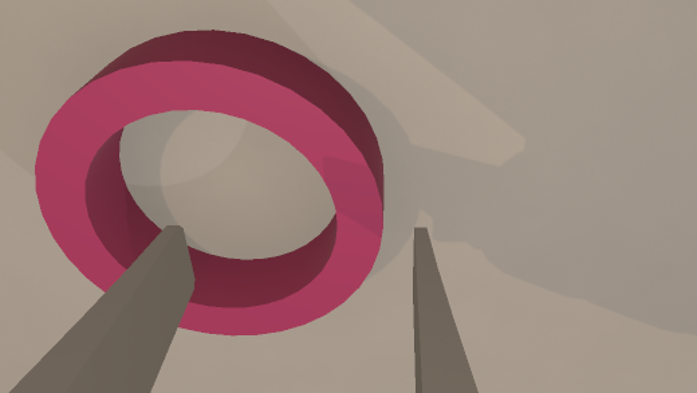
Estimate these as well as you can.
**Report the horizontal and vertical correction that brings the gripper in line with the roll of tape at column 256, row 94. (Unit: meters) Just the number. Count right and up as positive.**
-0.018, 0.017

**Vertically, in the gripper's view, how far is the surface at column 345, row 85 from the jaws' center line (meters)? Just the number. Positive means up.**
0.010

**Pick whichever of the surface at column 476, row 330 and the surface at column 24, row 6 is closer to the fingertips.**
surface at column 24, row 6

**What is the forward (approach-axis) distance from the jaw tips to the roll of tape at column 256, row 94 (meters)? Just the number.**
0.045

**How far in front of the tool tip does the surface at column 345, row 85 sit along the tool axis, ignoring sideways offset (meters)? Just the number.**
0.069

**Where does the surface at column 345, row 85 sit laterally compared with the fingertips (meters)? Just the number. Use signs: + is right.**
0.003

